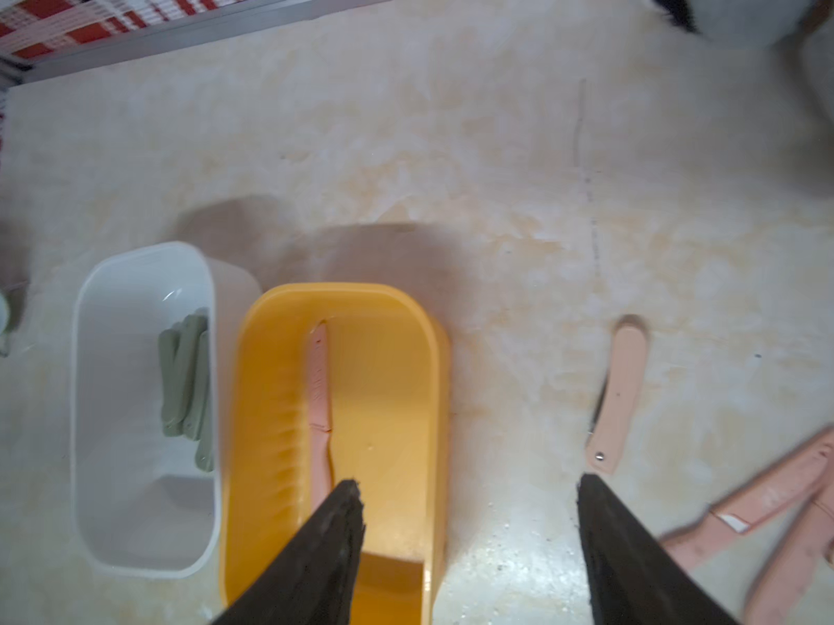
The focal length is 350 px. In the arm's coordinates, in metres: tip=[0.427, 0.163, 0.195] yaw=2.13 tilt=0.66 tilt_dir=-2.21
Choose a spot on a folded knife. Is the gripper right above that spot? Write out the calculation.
Folded knife: at (620, 395)
Spot straight below the gripper: (528, 414)
Offset right in the image ≈ 0.065 m
Offset up in the image ≈ 0.016 m
Image right, in the arm's axes = (cos(yaw), sin(yaw)) = (cos(2.13), sin(2.13)) = (-0.531, 0.848)
Image up, in the arm's axes = (-sin(yaw), cos(yaw)) = (-0.848, -0.531)
Move = offset right · image right + offset up · image up = 0.065 · (-0.531, 0.848) + 0.016 · (-0.848, -0.531) = (-0.048, 0.047) m
New position = tip + move = (0.427, 0.163) + (-0.048, 0.047) = (0.379, 0.210) m
Distance to move = √((-0.048)² + 0.047²) = 0.067 m
Lined up (within 0.02 m)? 0.067 ≥ 0.02, so no
